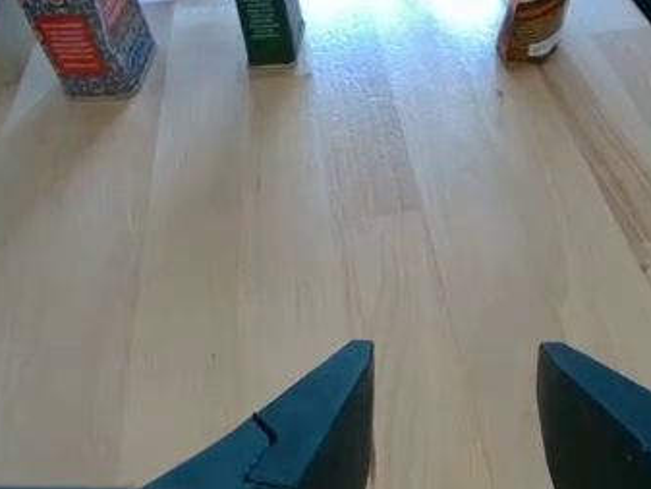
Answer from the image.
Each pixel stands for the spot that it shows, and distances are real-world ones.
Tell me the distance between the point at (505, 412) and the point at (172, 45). Around 334 millimeters
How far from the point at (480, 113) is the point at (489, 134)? Around 20 millimeters
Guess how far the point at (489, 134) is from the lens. Around 351 millimeters
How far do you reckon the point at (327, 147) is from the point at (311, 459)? Around 302 millimeters
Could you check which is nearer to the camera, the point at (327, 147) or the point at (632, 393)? The point at (632, 393)
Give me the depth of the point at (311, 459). Around 65 millimeters
